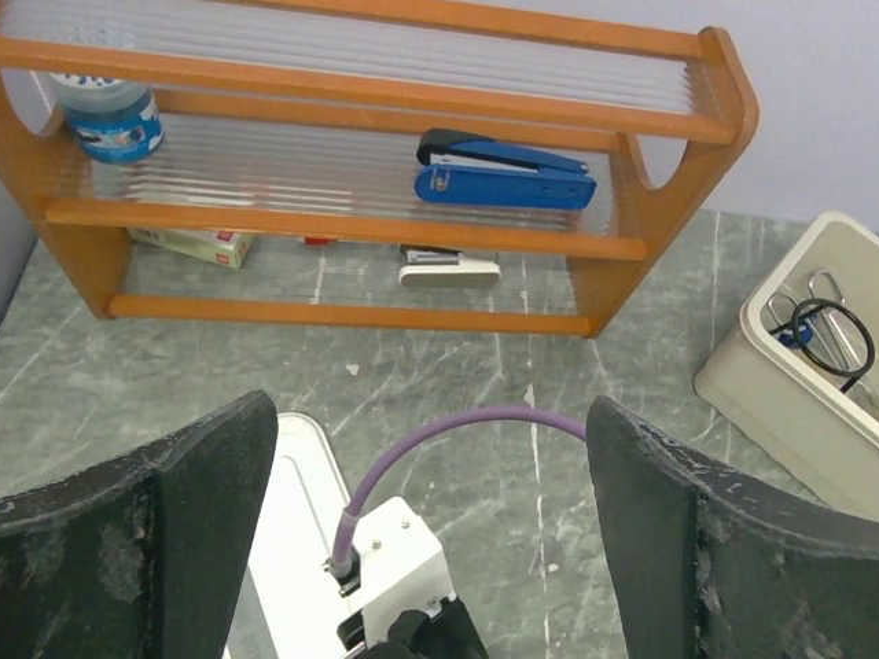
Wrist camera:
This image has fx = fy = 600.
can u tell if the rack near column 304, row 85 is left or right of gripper Left.
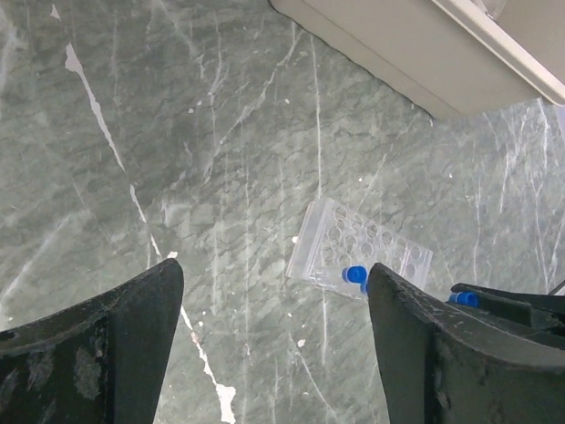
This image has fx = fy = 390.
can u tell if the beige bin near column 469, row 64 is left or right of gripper Right.
